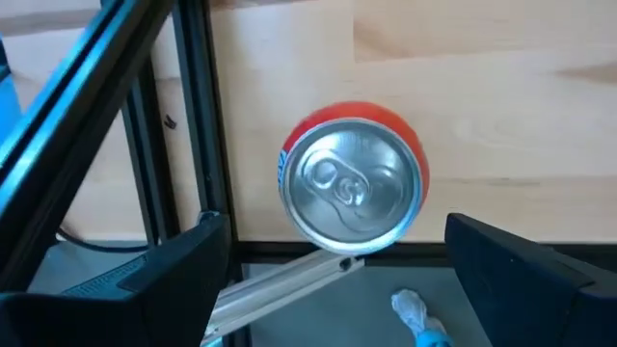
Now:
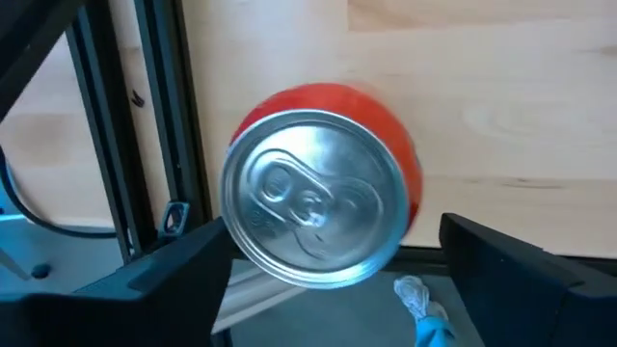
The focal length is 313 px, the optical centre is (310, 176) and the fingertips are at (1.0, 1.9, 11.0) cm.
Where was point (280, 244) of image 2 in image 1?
[325, 222]
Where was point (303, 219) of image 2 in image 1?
[345, 200]
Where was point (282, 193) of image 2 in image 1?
[329, 181]
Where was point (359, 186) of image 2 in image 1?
[387, 174]
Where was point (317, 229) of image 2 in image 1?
[356, 208]
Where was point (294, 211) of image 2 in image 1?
[338, 194]
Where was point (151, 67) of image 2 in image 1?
[188, 93]
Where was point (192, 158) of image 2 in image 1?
[220, 171]
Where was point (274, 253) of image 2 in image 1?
[320, 230]
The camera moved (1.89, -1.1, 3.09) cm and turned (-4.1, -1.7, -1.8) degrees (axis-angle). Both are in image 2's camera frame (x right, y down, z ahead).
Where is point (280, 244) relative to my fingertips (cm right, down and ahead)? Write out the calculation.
Match in image 1: (325, 222)
Lens distortion: small
With the camera's turn undone = (325, 222) rotated by (4.1, 1.7, 1.8) degrees = (333, 200)
Shift in x = 333 - 280 = 53 px
Pixels from centre = 333 - 310 = 23 px
Depth = (focal length * move right - pixels from centre * move ahead) / shift = (313 * 1.89 - 23 * 3.09) / 53 = (591.57 - 71.07) / 53 = 520.5 / 53 = 9.8 cm
Right of the camera = (x - centre x) * depth / focal length = (280 - 310) * 9.8 / 313 = -0.9 cm
Down from the camera = (y - centre y) * depth / focal length = (244 - 176) * 9.8 / 313 = 2.1 cm
From the fingertips = (right, down, depth) - fingertips = (-0.9, 2.1, 9.8) - (1.0, 1.9, 11.0) = (-1.9, 0.2, -1.2) cm
Would the fingertips close on that exact spot? yes
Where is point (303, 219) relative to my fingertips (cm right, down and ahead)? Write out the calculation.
Match in image 1: (345, 200)
Lens distortion: small
With the camera's turn undone = (345, 200) rotated by (4.1, 1.7, 1.8) degrees = (354, 179)
Shift in x = 354 - 303 = 51 px
Pixels from centre = 354 - 310 = 44 px
Depth = (focal length * move right - pixels from centre * move ahead) / shift = (313 * 1.89 - 44 * 3.09) / 51 = (591.57 - 135.96) / 51 = 455.61 / 51 = 8.9 cm
Right of the camera = (x - centre x) * depth / focal length = (303 - 310) * 8.9 / 313 = -0.2 cm
Down from the camera = (y - centre y) * depth / focal length = (219 - 176) * 8.9 / 313 = 1.2 cm
From the fingertips = (right, down, depth) - fingertips = (-0.2, 1.2, 8.9) - (1.0, 1.9, 11.0) = (-1.2, -0.7, -2.1) cm
Would the fingertips close on that exact spot? maybe
